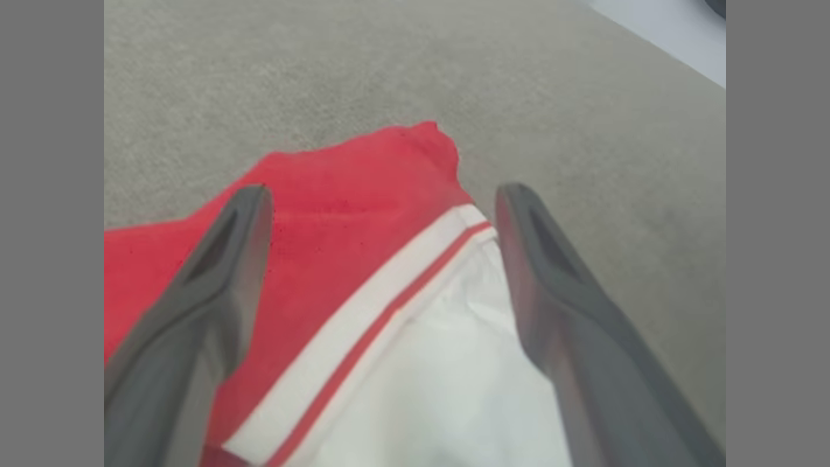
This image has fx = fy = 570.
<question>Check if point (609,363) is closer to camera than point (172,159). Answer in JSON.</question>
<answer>{"value": true}</answer>
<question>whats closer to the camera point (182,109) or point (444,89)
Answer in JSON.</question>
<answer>{"value": "point (182,109)"}</answer>
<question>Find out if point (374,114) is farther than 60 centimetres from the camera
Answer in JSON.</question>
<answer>{"value": false}</answer>
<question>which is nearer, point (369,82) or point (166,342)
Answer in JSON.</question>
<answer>{"value": "point (166,342)"}</answer>
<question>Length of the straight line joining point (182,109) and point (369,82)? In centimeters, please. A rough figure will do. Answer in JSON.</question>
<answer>{"value_cm": 10}</answer>
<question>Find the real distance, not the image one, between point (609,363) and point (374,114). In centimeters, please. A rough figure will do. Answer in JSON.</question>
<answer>{"value_cm": 22}</answer>
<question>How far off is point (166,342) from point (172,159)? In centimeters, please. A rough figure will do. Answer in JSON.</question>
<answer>{"value_cm": 17}</answer>
